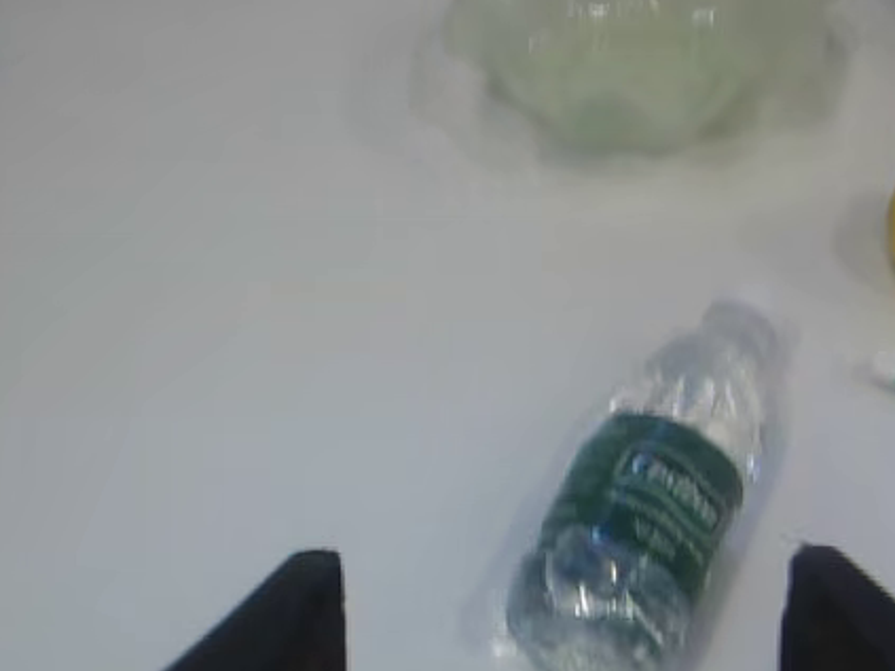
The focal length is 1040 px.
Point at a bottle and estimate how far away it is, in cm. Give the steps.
Position in the image: (606, 593)
Opposite edges: (572, 465), (728, 526)
Span in pixels = √((728 - 572)² + (526 - 465)²) = 168 px
Actual span ≈ 5.9 cm
Distance = focal length × actual span / span in pixels = 1040 × 5.9 / 168 = 36.5 cm
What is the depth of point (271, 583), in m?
0.106
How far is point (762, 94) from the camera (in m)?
0.602
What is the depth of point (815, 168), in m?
0.555
